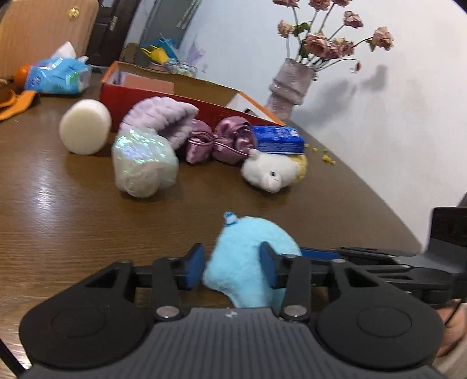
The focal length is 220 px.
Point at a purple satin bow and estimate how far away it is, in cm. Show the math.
Position in the image: (219, 140)
Edges: (220, 121), (220, 161)
Span in the image = 161 - 121 = 40 px
Real span ~ 5.8 cm
Depth = focal length * real span / span in the image = 220 * 5.8 / 40 = 31.9 cm
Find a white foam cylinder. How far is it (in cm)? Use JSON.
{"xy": [85, 127], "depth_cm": 18.6}
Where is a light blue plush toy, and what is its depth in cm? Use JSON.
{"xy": [251, 262], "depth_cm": 14.9}
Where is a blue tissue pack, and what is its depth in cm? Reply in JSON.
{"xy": [277, 140], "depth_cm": 29.7}
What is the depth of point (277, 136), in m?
0.307
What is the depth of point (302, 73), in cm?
63.0
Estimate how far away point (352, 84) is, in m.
0.682
